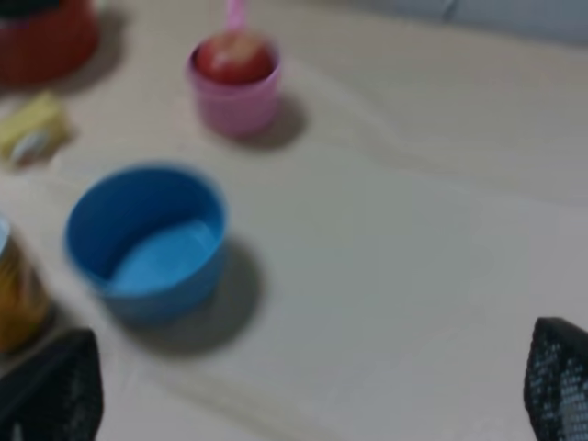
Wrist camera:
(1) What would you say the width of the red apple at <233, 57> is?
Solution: 70 mm
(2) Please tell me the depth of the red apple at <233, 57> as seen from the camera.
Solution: 487 mm
